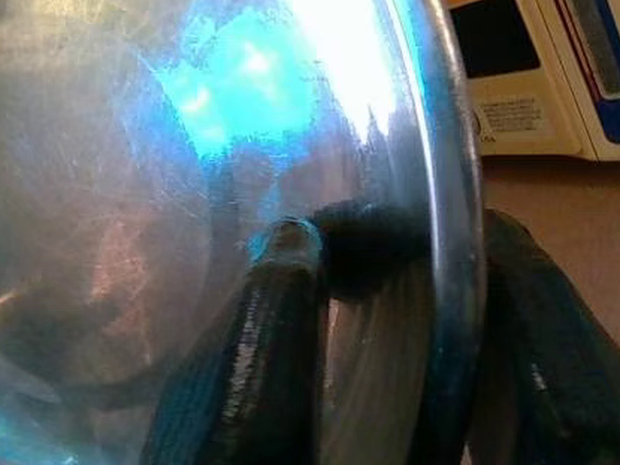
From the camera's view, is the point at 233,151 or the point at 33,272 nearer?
the point at 233,151

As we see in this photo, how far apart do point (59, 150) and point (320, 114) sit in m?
0.06

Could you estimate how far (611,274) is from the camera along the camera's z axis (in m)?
0.21

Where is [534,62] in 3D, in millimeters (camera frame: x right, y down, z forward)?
(84, -64, 218)

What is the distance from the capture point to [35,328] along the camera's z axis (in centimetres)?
14.7

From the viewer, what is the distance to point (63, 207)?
0.13 m

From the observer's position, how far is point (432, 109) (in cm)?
6.6

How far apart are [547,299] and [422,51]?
0.03 metres

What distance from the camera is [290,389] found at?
6.3cm

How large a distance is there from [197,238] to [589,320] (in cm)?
7.4

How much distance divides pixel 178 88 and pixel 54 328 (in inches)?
2.63

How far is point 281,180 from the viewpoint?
0.354ft

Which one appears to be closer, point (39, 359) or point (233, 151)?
point (233, 151)

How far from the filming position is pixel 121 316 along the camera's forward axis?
0.434 ft

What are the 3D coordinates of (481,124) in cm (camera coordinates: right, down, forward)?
(7.6, -4.8, 26.1)

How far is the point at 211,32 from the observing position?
0.354 ft

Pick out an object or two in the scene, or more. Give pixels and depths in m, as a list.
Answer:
- bowl [88, 68]: 0.123 m

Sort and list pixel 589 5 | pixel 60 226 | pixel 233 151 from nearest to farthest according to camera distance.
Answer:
pixel 233 151 < pixel 60 226 < pixel 589 5
